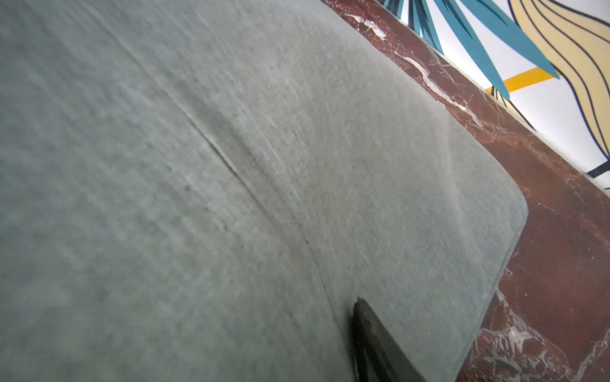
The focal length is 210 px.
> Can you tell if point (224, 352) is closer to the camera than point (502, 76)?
yes
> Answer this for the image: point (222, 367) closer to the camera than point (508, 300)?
yes
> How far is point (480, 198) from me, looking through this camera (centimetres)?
18.9 centimeters
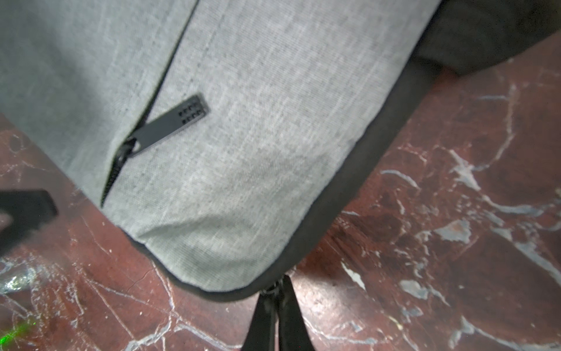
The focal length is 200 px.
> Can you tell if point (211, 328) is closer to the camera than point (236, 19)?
no
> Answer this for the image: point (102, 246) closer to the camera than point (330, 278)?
no
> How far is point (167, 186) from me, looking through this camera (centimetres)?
9.1 centimeters
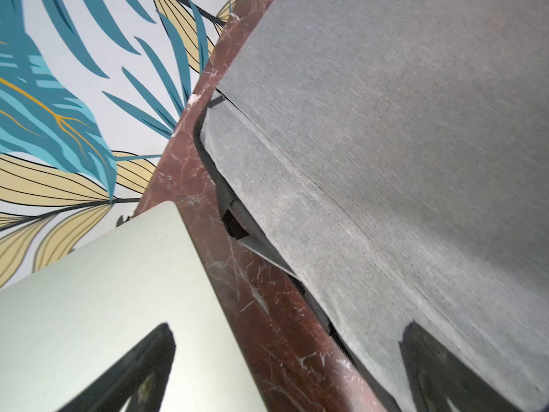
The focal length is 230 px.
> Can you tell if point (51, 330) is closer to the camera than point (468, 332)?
no
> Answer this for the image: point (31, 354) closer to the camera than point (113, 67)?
yes
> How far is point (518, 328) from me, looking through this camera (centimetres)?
13.2 centimeters
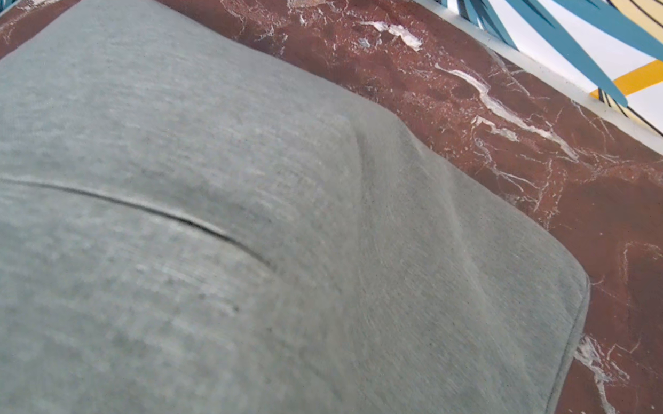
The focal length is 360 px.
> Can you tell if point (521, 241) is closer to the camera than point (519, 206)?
yes
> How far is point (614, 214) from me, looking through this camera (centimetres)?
28.7 centimeters
